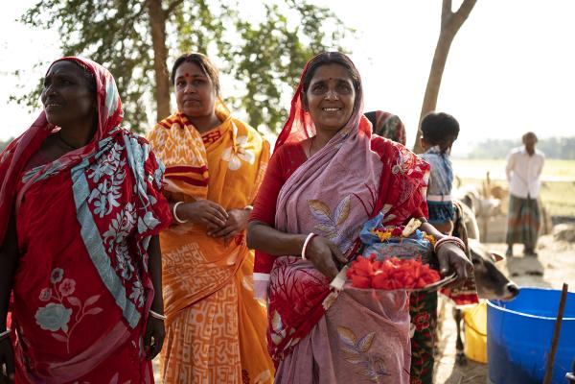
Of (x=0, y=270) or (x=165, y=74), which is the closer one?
(x=0, y=270)

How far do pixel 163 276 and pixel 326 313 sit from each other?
1.38 m

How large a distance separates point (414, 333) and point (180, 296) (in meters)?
1.57

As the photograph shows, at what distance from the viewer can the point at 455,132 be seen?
389 cm

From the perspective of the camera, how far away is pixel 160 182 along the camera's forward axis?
2.61 metres

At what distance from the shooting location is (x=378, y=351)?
2.15 metres

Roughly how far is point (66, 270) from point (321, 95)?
1299mm

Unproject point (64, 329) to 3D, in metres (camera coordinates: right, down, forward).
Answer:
(-0.93, 0.57, 2.22)

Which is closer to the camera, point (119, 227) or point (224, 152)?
point (119, 227)

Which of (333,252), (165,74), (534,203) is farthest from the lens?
(534,203)

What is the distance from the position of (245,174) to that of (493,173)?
4808cm

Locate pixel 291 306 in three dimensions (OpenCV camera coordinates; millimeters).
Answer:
(18, 474, 2199)

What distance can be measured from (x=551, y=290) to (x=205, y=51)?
195 inches

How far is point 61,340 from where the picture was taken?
2.22 metres

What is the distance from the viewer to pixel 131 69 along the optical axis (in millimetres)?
6539

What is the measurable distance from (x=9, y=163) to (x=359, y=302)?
1.57 meters

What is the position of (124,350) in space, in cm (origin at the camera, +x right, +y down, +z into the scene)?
(-72, 70, 234)

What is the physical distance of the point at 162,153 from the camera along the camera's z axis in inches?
126

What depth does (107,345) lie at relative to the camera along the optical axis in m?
2.29

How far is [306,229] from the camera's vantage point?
7.22ft

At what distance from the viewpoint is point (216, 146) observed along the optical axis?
3.27 meters

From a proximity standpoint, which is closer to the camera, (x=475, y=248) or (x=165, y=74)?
(x=475, y=248)

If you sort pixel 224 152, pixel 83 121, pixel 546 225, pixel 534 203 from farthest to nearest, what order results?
pixel 546 225 > pixel 534 203 > pixel 224 152 > pixel 83 121
